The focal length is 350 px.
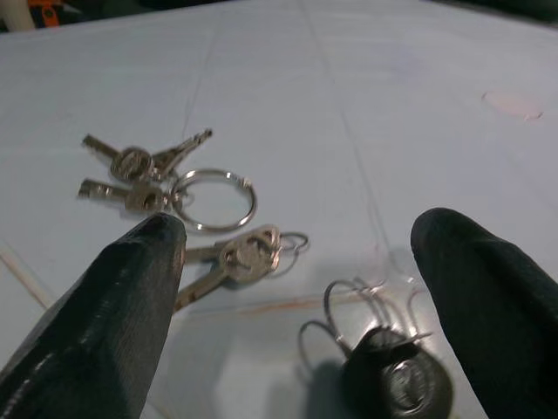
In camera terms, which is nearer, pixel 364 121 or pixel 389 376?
pixel 389 376

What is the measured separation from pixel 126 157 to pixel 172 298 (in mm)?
119

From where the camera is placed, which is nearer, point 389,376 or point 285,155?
point 389,376

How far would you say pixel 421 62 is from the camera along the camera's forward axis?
37.9 cm

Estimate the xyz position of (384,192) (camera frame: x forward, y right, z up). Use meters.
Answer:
(0.202, 0.060, 0.007)

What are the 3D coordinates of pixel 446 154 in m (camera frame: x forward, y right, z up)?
(0.243, 0.115, 0.035)

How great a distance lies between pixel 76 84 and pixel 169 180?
0.128m

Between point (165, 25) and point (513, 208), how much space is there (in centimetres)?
34.9

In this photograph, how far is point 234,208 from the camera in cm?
17.7

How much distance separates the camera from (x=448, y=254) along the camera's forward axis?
86 millimetres

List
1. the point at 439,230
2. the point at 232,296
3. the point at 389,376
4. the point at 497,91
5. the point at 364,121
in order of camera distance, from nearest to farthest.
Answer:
1. the point at 439,230
2. the point at 389,376
3. the point at 232,296
4. the point at 364,121
5. the point at 497,91

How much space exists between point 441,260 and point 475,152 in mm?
195

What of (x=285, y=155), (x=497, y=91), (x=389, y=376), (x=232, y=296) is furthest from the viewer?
(x=497, y=91)

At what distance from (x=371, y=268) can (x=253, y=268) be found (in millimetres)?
54

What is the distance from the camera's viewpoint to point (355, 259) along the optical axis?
162mm

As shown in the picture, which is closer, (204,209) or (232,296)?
(232,296)

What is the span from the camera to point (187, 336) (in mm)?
128

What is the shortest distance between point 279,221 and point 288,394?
7.8cm

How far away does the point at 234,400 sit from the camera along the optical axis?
11.4cm

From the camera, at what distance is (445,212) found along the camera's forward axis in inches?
3.74

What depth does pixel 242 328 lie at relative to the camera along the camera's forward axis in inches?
5.22

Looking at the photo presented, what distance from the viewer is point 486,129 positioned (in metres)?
0.279

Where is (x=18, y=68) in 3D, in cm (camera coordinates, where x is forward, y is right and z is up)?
(25.5, -18.4, 9.7)
